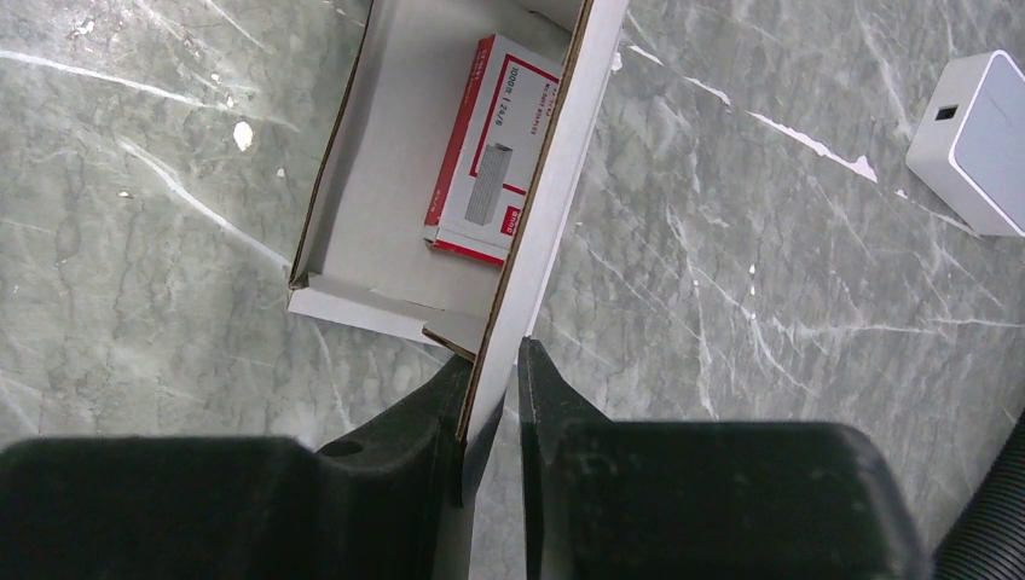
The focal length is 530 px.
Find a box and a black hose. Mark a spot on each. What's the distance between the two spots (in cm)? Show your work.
Box: pixel (507, 105), depth ≈ 18.5 cm
Black hose: pixel (980, 552), depth ≈ 34.6 cm
Difference across the image ≈ 39.2 cm
Depth difference = 34.6 - 18.5 = 16.1 cm
Straight-line distance = sqrt(difference across the image^2 + depth difference^2) = sqrt(39.2^2 + 16.1^2) = 42.4 cm
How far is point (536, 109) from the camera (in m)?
0.188
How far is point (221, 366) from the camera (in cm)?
17.3
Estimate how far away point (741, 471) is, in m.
0.032
